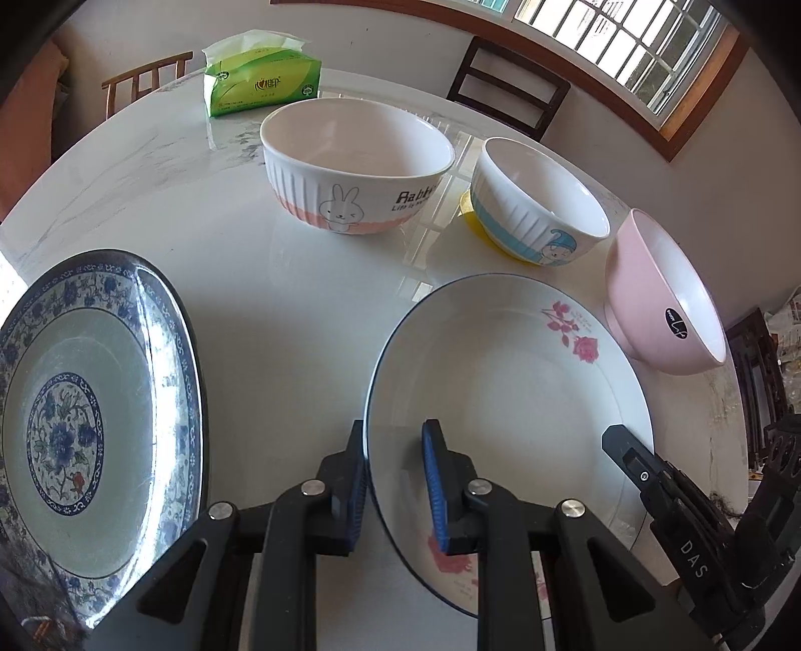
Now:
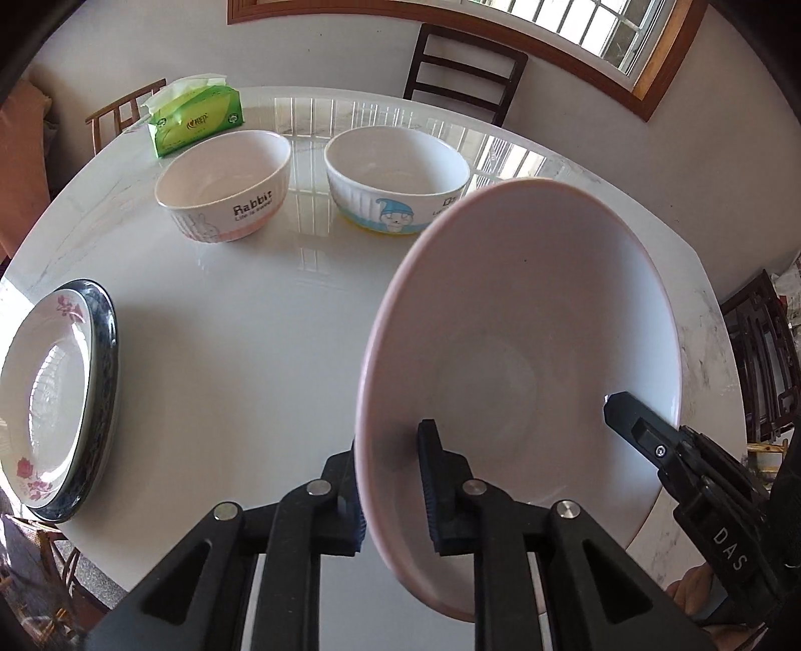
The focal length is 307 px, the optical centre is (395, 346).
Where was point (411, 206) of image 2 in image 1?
[577, 243]
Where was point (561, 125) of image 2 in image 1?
[590, 156]
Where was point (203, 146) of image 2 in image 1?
[315, 104]
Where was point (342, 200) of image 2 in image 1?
[504, 217]
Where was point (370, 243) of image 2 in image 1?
[508, 268]
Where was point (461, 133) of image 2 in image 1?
hidden
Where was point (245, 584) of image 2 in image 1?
on the gripper
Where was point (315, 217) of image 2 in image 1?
[445, 226]
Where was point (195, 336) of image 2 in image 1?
[321, 362]
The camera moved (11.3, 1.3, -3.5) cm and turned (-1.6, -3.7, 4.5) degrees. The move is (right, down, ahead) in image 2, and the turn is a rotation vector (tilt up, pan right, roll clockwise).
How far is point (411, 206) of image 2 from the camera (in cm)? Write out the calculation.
Match in image 1: (577, 243)
Lens distortion: too large to triangulate
Depth ≈ 19.2 cm
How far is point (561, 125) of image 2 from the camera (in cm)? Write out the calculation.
Match in image 1: (590, 156)
Lens distortion: too large to triangulate
Depth ≈ 74.9 cm
